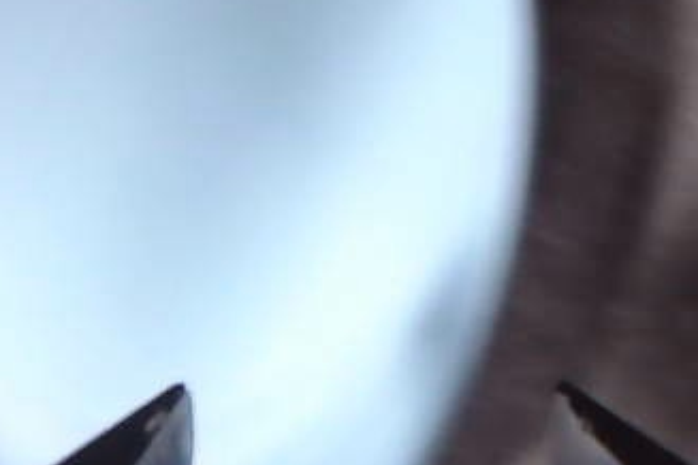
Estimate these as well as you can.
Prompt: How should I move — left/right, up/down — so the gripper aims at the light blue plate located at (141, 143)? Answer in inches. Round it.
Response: 2 inches to the left, then 1 inch up

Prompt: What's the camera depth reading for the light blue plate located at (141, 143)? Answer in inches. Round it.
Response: 8 inches

